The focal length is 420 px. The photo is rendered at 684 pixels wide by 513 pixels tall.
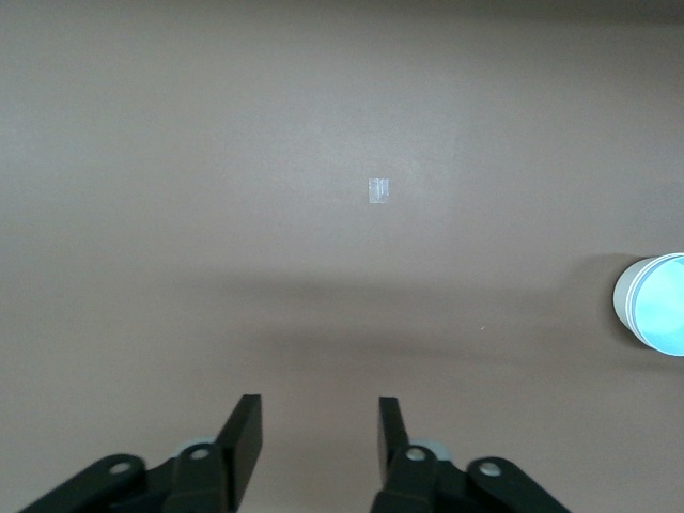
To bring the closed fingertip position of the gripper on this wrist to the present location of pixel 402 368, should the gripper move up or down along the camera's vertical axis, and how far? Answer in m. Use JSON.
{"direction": "down", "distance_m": 0.077}

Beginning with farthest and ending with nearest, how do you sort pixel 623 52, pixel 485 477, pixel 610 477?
pixel 610 477
pixel 623 52
pixel 485 477

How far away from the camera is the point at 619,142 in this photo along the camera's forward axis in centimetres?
50.6

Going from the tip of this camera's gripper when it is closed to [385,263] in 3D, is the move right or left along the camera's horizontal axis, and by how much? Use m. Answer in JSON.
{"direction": "right", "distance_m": 0.061}

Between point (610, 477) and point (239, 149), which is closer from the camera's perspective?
point (239, 149)

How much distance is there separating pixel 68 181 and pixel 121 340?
0.700ft

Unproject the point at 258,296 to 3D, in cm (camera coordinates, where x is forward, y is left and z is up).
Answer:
(53.1, 11.2, -4.5)

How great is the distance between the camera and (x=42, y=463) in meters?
0.559

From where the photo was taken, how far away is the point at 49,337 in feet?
1.772

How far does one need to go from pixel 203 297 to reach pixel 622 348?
0.547 metres

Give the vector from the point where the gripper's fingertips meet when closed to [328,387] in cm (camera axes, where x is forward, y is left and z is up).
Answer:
(37.8, 1.2, -10.3)

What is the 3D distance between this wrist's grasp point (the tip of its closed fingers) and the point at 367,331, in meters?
0.373

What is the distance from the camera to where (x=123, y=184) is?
51.8 centimetres

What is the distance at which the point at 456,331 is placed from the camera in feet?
1.750

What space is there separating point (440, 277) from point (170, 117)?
392 mm

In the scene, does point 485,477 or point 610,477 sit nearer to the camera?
point 485,477

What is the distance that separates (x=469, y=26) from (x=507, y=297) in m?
0.336

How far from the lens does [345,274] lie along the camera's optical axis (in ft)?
1.729

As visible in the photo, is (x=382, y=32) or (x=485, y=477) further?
(x=382, y=32)

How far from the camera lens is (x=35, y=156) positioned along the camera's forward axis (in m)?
0.516

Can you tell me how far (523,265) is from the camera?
523mm

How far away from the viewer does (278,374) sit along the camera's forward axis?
54.1 cm

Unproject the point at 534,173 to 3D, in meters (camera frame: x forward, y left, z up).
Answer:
(0.511, -0.235, 0.109)

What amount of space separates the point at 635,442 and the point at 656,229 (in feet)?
0.932

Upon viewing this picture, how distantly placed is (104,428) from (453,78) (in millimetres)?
640

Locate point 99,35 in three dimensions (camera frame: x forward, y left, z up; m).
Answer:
(0.499, 0.298, 0.274)

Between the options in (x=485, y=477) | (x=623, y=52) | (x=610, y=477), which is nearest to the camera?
(x=485, y=477)
